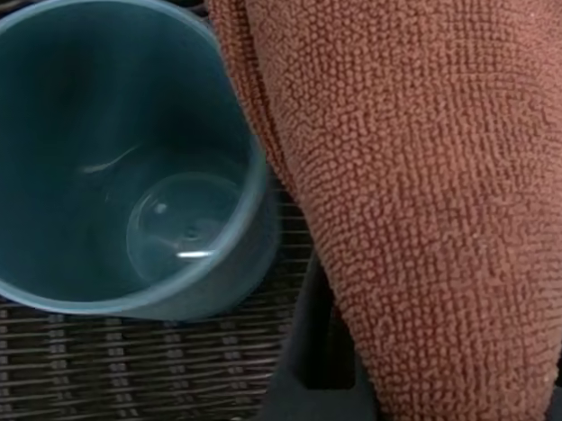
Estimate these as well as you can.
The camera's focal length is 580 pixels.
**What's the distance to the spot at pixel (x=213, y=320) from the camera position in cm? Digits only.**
23.1

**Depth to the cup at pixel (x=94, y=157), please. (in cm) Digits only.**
20.4

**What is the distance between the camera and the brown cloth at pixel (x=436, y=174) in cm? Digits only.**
6.8

